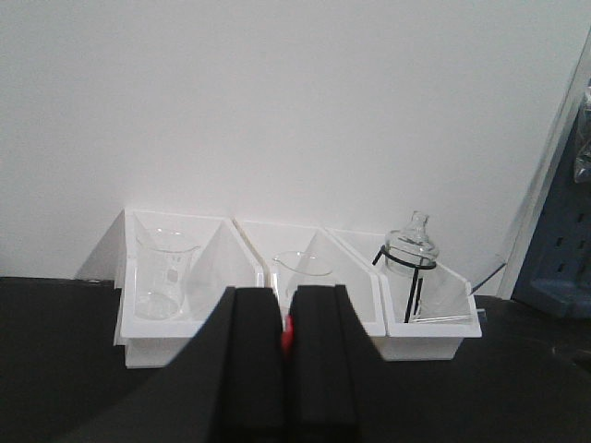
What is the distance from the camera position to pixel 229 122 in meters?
0.655

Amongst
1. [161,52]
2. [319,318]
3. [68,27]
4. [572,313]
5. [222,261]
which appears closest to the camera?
[319,318]

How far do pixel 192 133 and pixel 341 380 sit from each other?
59.3cm

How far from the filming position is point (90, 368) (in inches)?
18.69

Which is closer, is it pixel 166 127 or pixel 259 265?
pixel 259 265

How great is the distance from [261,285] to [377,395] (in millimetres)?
455

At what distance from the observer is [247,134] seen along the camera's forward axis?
67.0cm

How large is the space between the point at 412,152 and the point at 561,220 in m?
0.381

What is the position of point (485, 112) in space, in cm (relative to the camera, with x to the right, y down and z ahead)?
(35.0, -15.8, 80.6)

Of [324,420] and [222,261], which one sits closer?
[324,420]

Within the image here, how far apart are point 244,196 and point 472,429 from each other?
1.387 feet

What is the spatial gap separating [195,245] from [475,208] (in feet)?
1.751

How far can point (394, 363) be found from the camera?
615mm

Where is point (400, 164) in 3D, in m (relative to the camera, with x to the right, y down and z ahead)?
(0.196, -0.063, 0.780)

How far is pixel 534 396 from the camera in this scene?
617mm

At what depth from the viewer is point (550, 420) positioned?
57.0 centimetres

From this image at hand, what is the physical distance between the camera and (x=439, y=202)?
32.86 inches

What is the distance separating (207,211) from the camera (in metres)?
0.686

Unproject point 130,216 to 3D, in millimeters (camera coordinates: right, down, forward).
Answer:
(-210, 20, 617)

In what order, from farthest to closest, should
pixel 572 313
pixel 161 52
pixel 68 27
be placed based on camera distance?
pixel 572 313
pixel 161 52
pixel 68 27

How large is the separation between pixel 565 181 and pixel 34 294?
92.4 centimetres

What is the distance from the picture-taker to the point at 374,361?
0.087 metres
